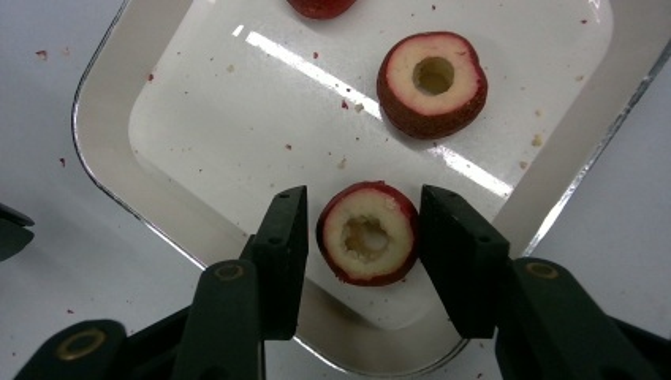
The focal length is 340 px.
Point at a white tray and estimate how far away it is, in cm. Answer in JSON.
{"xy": [216, 124], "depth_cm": 12.6}
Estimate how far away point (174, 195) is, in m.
0.129
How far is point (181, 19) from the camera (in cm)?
13.1
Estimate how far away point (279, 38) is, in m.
0.123
